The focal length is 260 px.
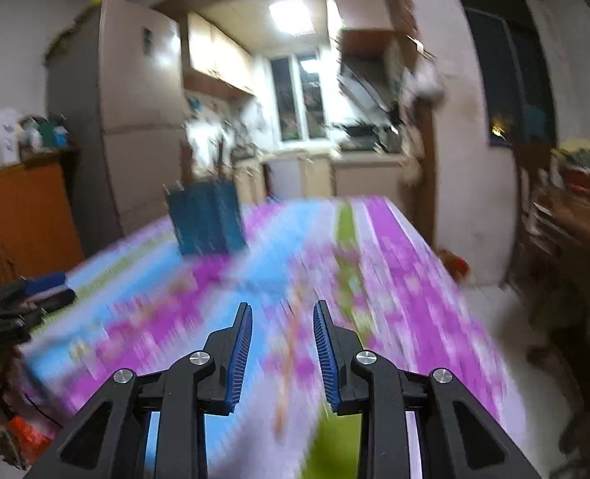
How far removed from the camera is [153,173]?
1018 mm

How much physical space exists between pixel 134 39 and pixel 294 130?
2831mm

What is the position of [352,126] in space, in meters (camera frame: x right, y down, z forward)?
(0.499, -0.953, 2.031)

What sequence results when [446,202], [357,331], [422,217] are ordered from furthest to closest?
[422,217] → [446,202] → [357,331]

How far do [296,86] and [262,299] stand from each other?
3.566 metres

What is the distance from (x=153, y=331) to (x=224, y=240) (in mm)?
227

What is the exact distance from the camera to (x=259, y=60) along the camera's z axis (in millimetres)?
2992

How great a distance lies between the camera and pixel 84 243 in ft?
3.200

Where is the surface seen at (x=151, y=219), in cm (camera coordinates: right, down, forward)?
(-62.8, -9.0, 101.8)

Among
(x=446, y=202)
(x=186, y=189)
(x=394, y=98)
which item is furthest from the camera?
(x=394, y=98)

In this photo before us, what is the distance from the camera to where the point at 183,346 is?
0.245 m

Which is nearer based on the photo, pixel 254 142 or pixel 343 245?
pixel 343 245

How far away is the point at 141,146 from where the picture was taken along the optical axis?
0.929 m

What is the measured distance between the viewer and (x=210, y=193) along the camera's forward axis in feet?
1.414

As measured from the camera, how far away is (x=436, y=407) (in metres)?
0.054

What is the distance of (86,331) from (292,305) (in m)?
0.294

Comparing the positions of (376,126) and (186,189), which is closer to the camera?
(186,189)

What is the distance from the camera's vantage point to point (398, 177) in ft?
5.044

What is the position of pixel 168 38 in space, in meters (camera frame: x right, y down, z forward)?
(-0.654, -1.083, 0.955)

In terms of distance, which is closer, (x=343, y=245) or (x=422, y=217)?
(x=343, y=245)

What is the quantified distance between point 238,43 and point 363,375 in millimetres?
3499

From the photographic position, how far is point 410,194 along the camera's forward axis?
1561mm

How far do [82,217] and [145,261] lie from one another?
808mm
